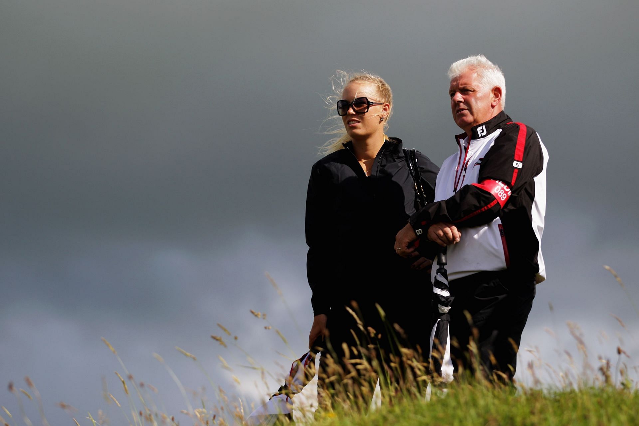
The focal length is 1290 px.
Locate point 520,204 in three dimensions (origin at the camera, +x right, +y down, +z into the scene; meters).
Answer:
(1.36, -0.06, 8.76)

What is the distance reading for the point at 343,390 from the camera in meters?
9.09

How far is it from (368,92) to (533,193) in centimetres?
305

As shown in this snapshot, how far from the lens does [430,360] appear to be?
8.81m

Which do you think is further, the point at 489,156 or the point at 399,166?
the point at 399,166

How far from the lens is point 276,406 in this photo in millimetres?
10125

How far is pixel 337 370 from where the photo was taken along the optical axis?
1016cm

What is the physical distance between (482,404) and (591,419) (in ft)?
2.61

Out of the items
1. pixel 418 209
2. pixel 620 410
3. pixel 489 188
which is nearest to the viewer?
pixel 620 410

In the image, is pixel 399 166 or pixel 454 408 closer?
pixel 454 408

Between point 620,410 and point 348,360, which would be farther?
point 348,360

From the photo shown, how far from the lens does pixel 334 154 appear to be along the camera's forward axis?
12.0 meters

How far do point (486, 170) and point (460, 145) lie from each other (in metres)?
1.09

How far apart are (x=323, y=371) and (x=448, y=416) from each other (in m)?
3.53

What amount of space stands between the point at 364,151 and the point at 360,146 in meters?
0.05

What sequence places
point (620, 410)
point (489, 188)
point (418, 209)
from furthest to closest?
point (418, 209) → point (489, 188) → point (620, 410)

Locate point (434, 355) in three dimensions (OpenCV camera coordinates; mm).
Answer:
(789, 984, 8875)

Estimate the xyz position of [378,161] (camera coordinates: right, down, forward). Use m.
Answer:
(0.53, -0.45, 11.45)

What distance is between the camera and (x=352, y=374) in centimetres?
896

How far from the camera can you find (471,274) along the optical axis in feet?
28.9

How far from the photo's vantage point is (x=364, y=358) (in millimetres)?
9672

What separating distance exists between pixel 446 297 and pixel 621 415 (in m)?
2.44

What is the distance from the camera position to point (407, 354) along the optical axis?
29.9ft
